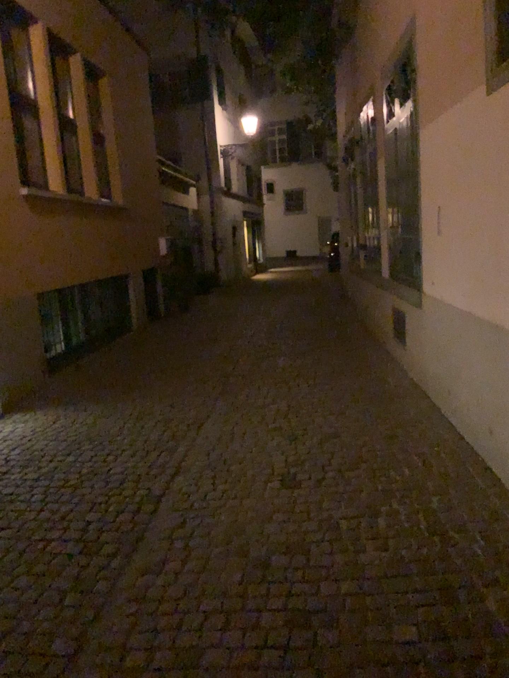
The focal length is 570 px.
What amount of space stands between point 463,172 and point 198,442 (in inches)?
102

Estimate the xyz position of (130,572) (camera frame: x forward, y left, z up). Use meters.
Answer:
(2.68, 0.58, -1.13)

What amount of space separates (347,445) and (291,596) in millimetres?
1667

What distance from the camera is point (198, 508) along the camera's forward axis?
10.6ft

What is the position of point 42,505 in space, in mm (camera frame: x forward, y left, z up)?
(3385, 1248, -1033)

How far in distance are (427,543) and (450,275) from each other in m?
1.79

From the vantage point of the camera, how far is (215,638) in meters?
2.18

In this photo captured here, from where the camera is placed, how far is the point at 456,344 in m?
3.83

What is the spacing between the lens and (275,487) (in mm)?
3418

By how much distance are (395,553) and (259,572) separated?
0.62 metres

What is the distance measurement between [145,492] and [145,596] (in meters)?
1.03

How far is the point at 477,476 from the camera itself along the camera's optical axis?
3262 mm

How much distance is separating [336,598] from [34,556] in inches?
60.4

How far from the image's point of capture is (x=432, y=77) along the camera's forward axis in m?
3.93

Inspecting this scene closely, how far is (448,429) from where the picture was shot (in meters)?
4.04

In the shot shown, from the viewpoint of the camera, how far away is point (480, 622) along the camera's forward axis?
6.95ft

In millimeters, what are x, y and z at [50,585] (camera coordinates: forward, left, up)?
(2625, 932, -1166)

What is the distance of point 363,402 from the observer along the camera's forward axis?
15.8 ft
